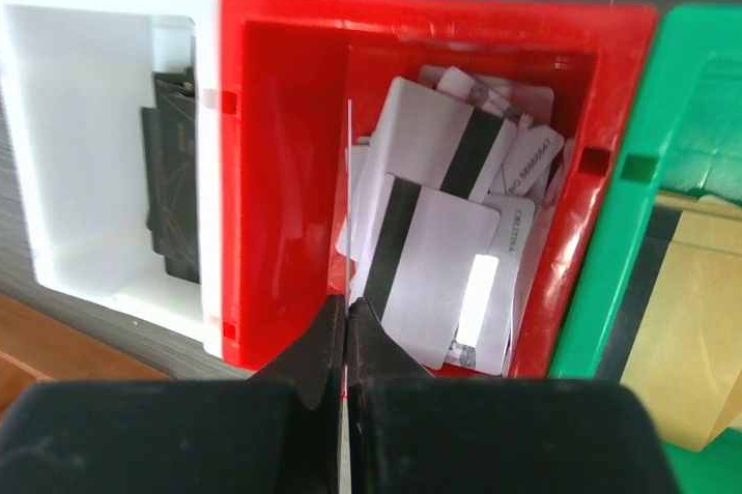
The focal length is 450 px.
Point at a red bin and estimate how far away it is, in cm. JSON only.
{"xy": [318, 51], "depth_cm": 17.0}
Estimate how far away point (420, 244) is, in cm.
20.1
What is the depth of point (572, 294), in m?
0.128
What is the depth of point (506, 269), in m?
0.191
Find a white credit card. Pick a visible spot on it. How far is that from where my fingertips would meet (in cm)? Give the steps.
Where the fingertips would meet: pixel (344, 305), depth ≈ 14.9 cm
White credit card: pixel (434, 229), depth ≈ 19.6 cm
Forward = object depth - fingertip depth = 19.6 - 14.9 = 4.7 cm
Right of the fingertips ≈ 3.8 cm
Down from the fingertips ≈ -2.7 cm
Distance = sqrt(forward^2 + right^2 + down^2) = sqrt(4.7^2 + 3.8^2 + (-2.7)^2) = 6.6 cm
